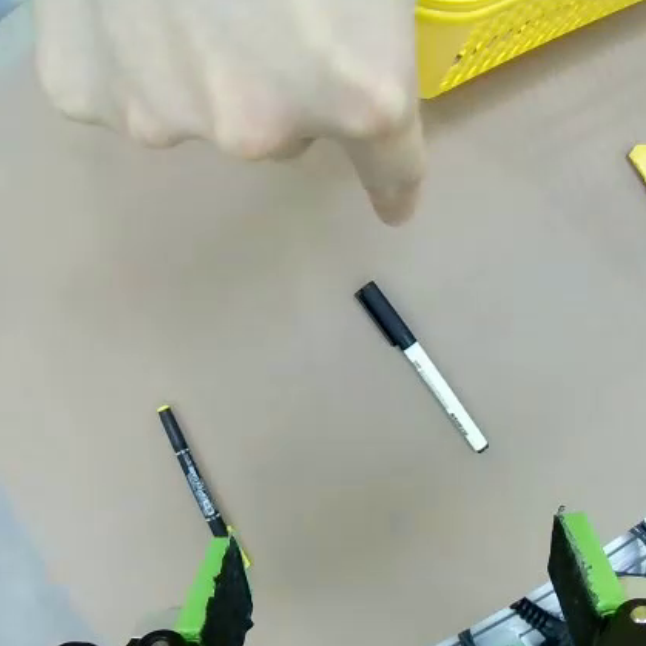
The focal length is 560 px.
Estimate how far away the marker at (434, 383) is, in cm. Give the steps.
Physical size ≈ 13.6 cm
Endpoints: (363, 286), (483, 449)
Size in the image = √((483 - 363)² + (449 - 286)²) = 202 px
Distance from the camera = focal length · physical size / size in the image = 560 · 13.6 / 202 = 37.7 cm
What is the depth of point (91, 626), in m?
0.392
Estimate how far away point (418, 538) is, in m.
0.380
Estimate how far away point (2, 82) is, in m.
0.369
